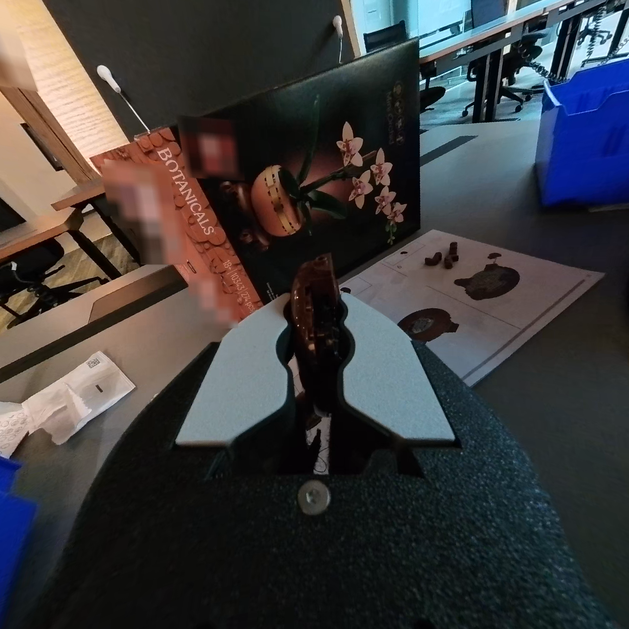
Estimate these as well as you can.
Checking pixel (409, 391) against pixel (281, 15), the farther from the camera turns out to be pixel (281, 15).
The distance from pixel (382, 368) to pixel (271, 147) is 8.5 inches.
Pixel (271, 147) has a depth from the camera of 8.7 inches.
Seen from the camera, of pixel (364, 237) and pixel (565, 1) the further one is pixel (565, 1).
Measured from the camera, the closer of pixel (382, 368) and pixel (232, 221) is pixel (382, 368).
